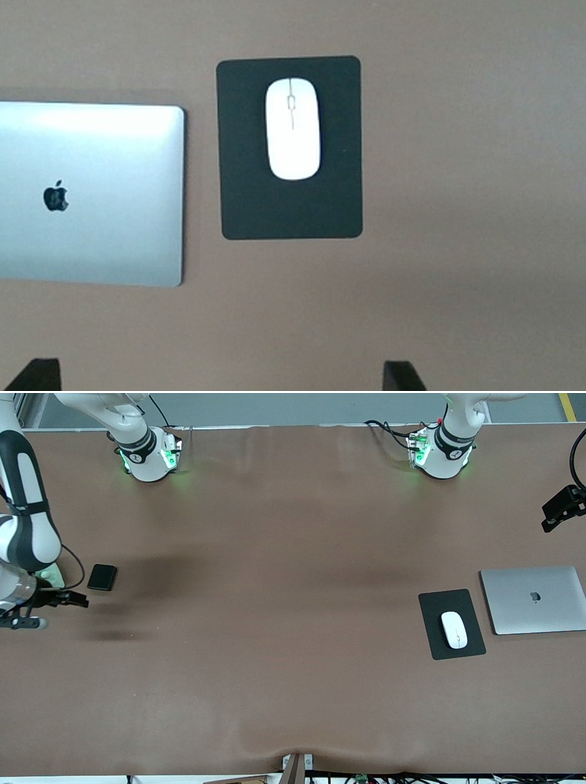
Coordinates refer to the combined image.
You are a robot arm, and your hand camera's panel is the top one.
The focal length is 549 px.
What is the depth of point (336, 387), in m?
0.656
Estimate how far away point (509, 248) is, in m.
0.631
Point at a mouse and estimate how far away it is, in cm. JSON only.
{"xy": [293, 129], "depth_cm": 61.0}
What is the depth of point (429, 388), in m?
0.651
